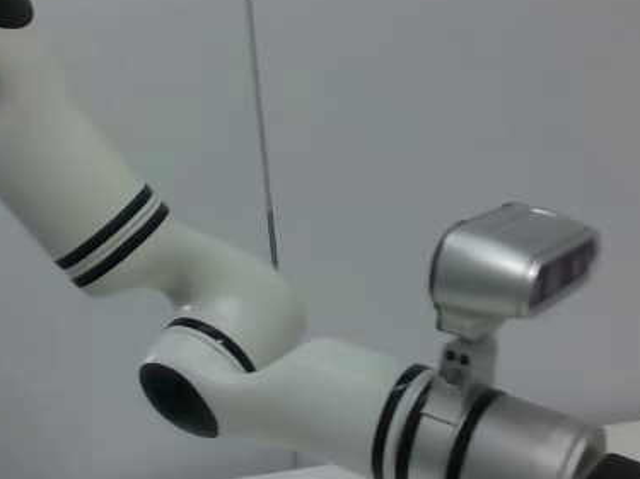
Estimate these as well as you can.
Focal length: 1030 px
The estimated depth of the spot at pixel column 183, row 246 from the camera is 533 millimetres.
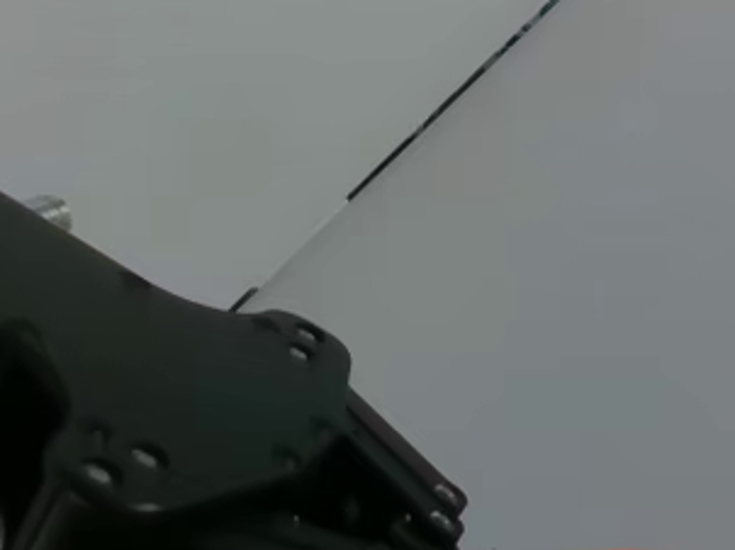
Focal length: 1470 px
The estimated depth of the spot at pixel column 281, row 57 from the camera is 809 millimetres.
